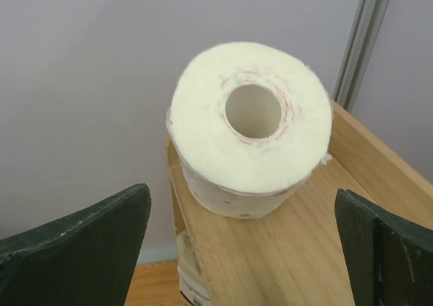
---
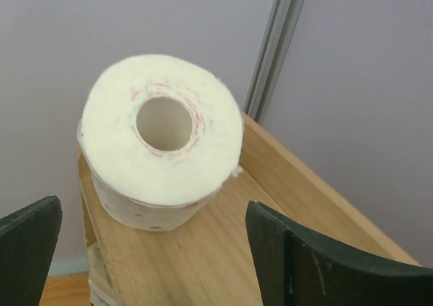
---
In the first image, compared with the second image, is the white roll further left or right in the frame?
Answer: right
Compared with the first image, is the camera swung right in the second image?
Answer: yes
